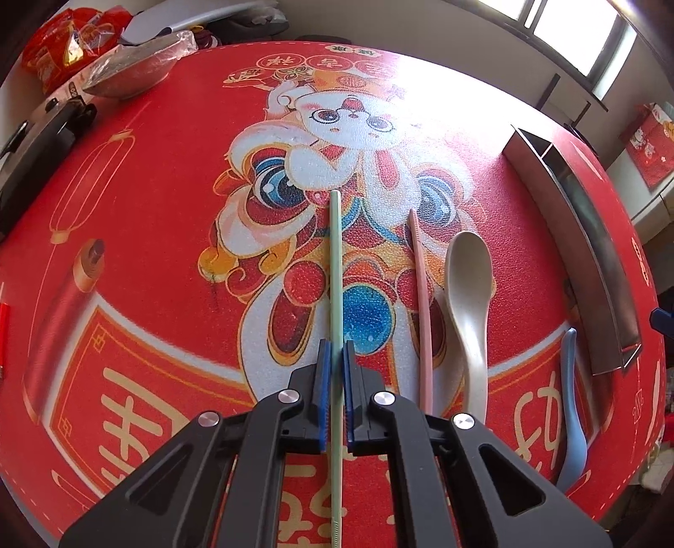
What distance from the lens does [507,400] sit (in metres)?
0.127

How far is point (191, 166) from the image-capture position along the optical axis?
173 millimetres

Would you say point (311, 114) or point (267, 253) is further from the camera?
point (311, 114)

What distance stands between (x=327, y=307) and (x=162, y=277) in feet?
0.340

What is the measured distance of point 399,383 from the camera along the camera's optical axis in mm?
128

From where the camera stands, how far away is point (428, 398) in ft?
0.397

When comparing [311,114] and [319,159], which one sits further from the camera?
[311,114]

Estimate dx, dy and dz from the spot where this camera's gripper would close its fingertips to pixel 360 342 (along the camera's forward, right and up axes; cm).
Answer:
(0.4, 1.4, 0.2)

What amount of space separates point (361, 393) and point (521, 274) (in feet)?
0.548

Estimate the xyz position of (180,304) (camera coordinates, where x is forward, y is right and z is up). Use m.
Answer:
(0.130, -0.089, -0.014)

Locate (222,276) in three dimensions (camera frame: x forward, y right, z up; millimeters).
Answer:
(140, -65, 2)

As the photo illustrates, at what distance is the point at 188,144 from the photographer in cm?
18.4

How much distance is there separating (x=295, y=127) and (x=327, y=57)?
0.230 m

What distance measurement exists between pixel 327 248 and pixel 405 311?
0.059 m

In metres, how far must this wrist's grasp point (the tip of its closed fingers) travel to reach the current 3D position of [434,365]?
0.058

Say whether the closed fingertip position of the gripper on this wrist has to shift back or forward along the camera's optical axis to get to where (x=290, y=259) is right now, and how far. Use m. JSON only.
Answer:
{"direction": "forward", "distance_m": 0.019}

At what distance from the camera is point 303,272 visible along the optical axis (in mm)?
147

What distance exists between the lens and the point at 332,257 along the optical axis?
0.149 metres

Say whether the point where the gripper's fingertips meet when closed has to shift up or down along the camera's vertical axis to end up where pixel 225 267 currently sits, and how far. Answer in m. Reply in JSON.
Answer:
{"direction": "up", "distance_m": 0.042}

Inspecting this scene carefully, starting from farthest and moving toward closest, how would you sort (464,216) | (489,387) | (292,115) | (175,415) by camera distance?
(292,115) → (464,216) → (489,387) → (175,415)

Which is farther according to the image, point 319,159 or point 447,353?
point 319,159

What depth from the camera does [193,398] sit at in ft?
0.366

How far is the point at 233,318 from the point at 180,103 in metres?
0.280

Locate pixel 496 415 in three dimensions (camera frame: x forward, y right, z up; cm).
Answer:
(12.3, 10.1, -8.4)

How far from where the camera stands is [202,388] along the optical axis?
115 millimetres

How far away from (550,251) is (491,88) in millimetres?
437

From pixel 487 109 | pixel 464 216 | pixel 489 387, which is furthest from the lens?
pixel 487 109
